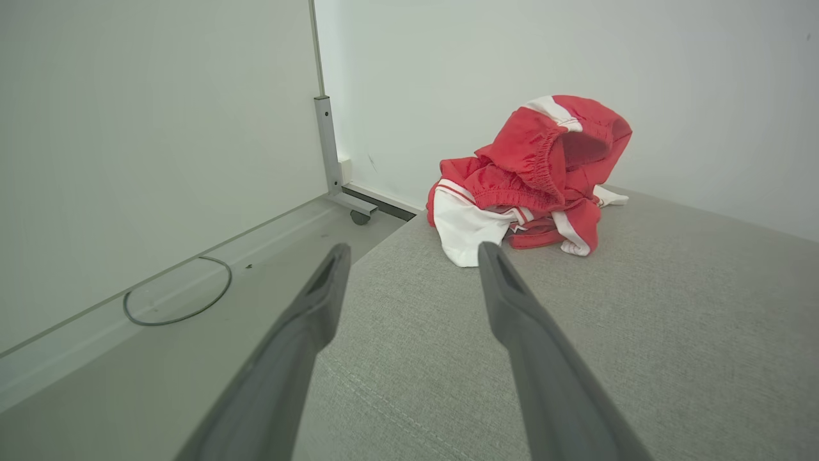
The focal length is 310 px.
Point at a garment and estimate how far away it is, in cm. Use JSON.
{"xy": [519, 187], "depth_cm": 31.5}
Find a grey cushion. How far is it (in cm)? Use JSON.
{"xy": [683, 309], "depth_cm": 26.2}
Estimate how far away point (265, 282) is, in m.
0.790
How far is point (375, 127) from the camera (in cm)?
92.4
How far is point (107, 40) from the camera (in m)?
0.482
